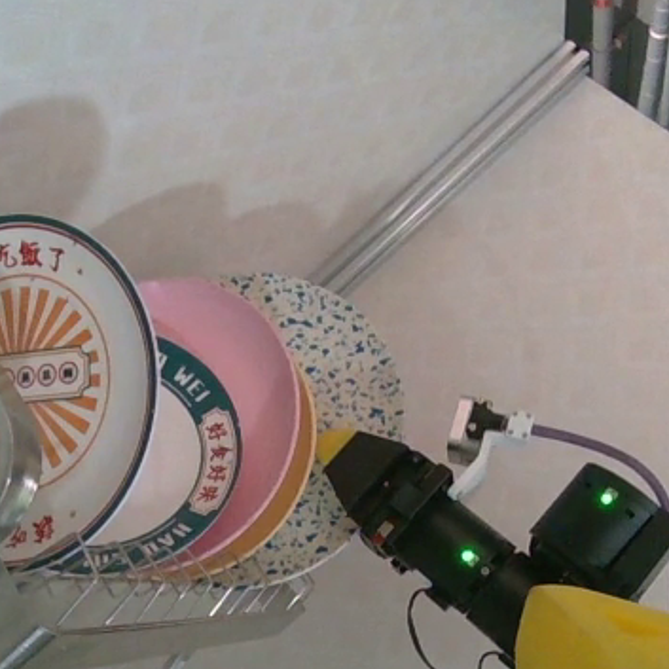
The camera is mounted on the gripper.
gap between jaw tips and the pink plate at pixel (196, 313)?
421 mm
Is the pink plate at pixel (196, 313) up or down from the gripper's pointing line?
down
